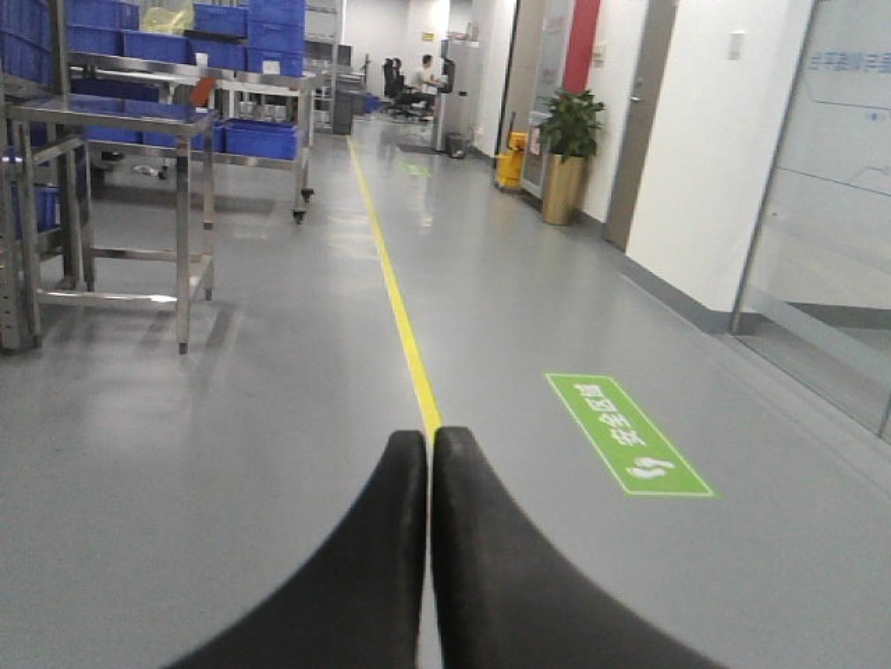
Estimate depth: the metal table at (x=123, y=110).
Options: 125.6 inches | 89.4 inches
89.4 inches

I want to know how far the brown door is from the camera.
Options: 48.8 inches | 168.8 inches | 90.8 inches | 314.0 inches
168.8 inches

